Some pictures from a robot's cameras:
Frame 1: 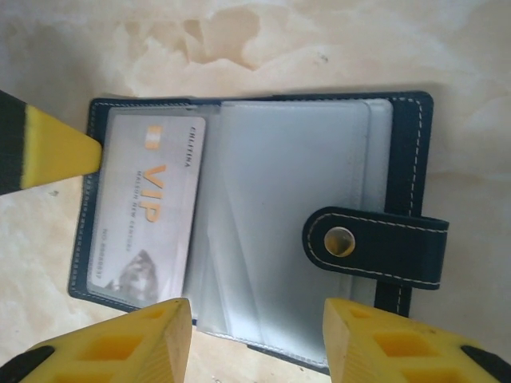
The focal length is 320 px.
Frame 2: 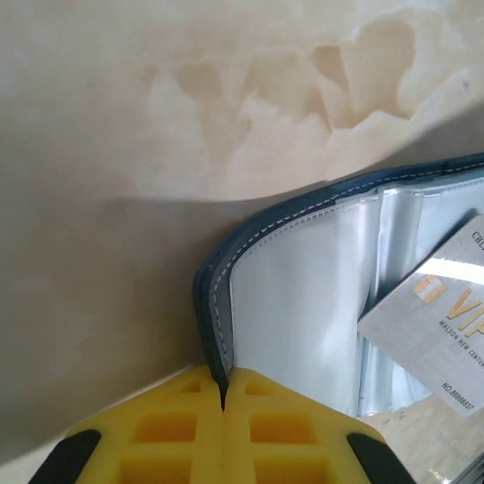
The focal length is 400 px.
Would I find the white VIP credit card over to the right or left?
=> Right
